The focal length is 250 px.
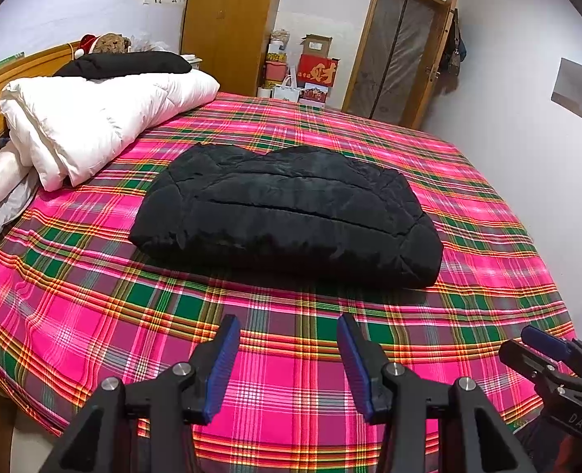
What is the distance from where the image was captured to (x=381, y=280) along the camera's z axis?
1.169 ft

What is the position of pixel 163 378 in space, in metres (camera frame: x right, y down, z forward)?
(-0.044, 0.048, 0.069)

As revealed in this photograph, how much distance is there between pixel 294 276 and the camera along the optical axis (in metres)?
0.383

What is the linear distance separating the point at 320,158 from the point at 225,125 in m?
0.574

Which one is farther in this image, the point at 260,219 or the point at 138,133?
the point at 138,133

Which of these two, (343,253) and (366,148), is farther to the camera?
(366,148)

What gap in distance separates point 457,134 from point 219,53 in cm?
232.9

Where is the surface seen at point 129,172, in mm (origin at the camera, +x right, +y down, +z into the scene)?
(-397, -166, 520)

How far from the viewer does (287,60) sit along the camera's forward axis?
2.254m

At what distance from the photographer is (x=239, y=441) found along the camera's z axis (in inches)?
7.77

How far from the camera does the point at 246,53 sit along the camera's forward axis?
1.855 metres

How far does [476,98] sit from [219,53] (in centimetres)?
233.9

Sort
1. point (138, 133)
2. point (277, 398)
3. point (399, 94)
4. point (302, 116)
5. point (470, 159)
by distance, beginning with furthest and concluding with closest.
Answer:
point (399, 94) → point (470, 159) → point (302, 116) → point (138, 133) → point (277, 398)

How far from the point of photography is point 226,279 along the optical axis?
0.357 meters

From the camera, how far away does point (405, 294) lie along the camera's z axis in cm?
39.5

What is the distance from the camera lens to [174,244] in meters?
0.314

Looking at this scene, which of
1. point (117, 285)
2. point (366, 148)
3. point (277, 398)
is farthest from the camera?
point (366, 148)

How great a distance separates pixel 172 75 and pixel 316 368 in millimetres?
1040

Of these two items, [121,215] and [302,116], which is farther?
[302,116]

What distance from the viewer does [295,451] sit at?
19.9 centimetres

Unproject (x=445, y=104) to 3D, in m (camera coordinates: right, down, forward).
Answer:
(1.639, -1.433, 2.052)

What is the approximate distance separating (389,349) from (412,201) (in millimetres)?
273

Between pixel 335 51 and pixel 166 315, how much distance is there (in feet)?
9.518
